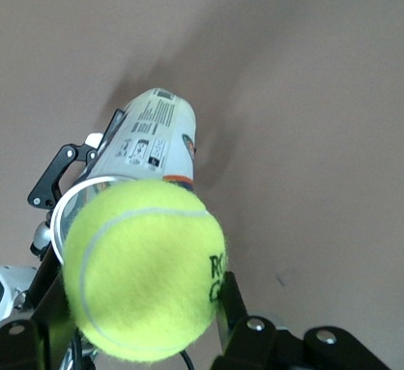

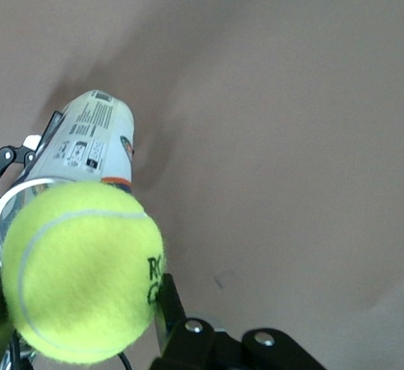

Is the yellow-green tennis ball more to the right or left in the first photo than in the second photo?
Right.
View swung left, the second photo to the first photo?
Yes.
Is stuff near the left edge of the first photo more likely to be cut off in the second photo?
Yes.
